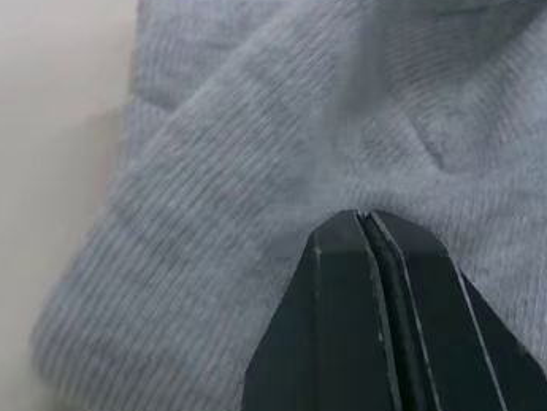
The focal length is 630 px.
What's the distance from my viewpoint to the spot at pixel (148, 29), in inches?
4.3
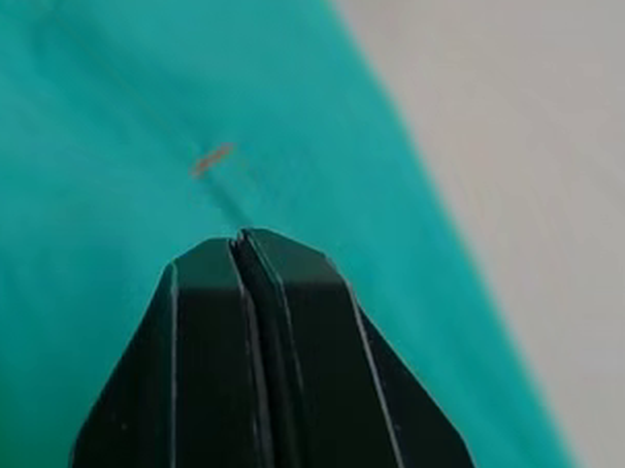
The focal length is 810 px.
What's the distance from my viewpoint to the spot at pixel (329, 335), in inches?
2.8
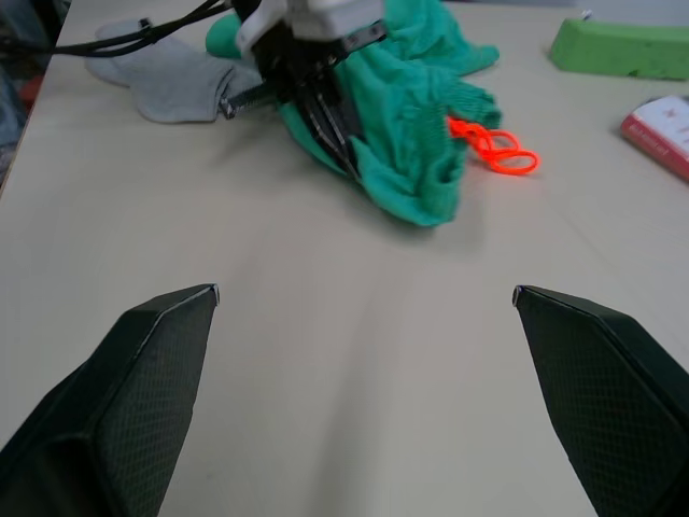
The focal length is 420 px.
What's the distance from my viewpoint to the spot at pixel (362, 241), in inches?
10.3
